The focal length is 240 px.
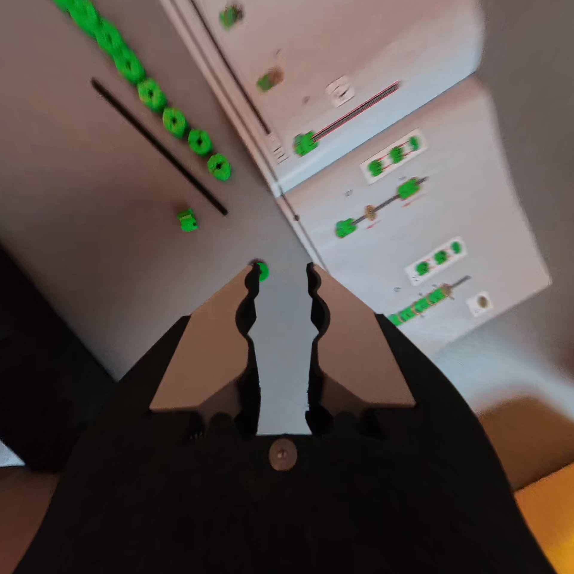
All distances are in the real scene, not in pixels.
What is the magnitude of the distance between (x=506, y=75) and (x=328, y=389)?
0.279 meters

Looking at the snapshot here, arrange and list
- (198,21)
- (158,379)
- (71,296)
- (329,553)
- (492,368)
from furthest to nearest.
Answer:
(492,368)
(71,296)
(198,21)
(158,379)
(329,553)

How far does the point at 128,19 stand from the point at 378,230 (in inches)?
9.36

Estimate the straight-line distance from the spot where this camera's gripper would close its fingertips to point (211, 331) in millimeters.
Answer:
77

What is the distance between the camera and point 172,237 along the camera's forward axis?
0.648ft

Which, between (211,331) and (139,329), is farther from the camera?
(139,329)

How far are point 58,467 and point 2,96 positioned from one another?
0.954 ft

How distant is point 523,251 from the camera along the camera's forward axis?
21.5cm

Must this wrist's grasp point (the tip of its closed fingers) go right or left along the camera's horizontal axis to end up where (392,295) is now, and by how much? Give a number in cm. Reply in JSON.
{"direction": "right", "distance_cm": 9.7}

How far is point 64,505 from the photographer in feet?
0.153

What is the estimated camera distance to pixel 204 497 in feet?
0.145

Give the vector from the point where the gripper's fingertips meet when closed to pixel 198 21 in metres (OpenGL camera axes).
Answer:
(-0.061, 0.175, -0.018)

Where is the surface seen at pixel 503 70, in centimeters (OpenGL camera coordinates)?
(16.9, 16.9, -18.8)

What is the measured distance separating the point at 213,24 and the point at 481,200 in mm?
247

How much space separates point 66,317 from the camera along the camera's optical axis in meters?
0.203

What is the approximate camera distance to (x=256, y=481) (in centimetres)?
4.6

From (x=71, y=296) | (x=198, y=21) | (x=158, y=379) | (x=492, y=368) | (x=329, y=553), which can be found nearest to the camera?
(x=329, y=553)

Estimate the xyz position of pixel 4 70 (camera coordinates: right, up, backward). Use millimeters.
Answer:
(-200, 153, -170)

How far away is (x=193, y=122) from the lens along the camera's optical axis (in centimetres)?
18.3

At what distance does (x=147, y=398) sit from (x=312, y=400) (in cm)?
18.9

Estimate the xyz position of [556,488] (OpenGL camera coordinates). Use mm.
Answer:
(271, -202, -242)

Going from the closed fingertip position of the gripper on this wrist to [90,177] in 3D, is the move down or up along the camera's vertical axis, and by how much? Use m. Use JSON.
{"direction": "up", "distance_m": 0.071}

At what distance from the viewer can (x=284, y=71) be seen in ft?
0.569

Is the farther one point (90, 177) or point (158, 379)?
point (90, 177)

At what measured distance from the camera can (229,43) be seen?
0.174m

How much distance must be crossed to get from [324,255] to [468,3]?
0.190 metres

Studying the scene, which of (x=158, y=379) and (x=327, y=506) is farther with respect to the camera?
(x=158, y=379)
